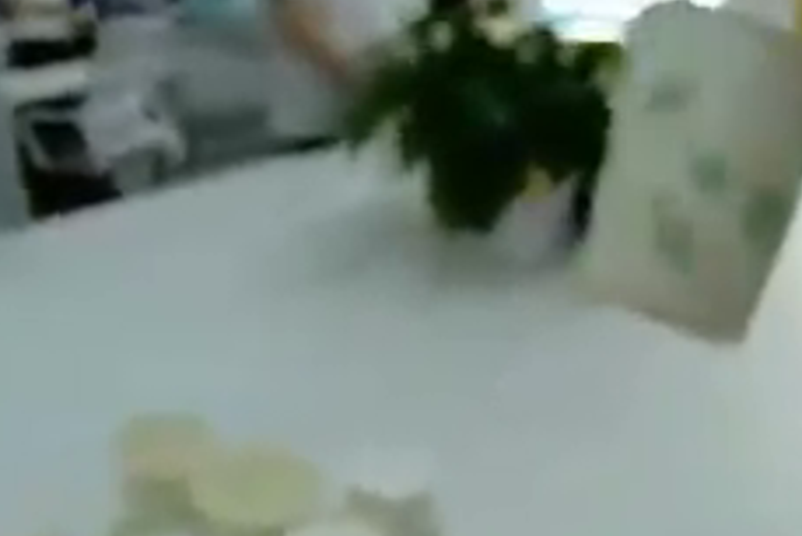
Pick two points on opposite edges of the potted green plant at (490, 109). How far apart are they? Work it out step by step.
Physical span ≈ 27.1 cm
Endpoints: (435, 220), (534, 22)
Span in the image = √((534 - 435)² + (220 - 22)²) = 221 px
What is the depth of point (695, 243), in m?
0.178
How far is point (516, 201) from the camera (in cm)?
85.9
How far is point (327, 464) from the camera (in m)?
0.545
